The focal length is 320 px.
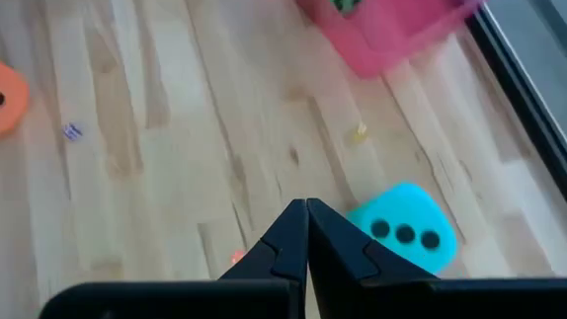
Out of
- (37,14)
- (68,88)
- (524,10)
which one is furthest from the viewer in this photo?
(524,10)

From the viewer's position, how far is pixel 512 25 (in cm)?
147.7

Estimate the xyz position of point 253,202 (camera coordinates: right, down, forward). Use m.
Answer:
(-0.034, 0.049, 0.363)

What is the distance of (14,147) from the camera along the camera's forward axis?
14.96 inches

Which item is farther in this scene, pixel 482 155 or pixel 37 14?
pixel 37 14

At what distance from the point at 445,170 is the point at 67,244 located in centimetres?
43.4

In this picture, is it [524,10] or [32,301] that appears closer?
[32,301]

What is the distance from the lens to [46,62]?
414 mm

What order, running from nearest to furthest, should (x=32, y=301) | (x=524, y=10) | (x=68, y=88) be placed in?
(x=32, y=301), (x=68, y=88), (x=524, y=10)

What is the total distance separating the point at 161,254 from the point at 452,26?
44.1 cm

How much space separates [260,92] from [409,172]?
0.20m

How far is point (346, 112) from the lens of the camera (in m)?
0.40

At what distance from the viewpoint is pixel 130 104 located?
1.303 ft

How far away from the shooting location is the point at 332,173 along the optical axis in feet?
1.22

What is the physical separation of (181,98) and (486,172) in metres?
0.38

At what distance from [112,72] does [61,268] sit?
0.788 ft

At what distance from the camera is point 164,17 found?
1.427ft

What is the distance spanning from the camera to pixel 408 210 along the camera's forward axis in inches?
11.09

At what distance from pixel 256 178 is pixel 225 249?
0.09 metres

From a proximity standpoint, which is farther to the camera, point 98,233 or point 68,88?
point 68,88

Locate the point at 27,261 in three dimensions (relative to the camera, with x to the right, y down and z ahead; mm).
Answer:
(-279, 111, 343)

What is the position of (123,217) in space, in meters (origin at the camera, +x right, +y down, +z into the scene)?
(-0.179, 0.065, 0.357)

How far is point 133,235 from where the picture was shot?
0.35 metres
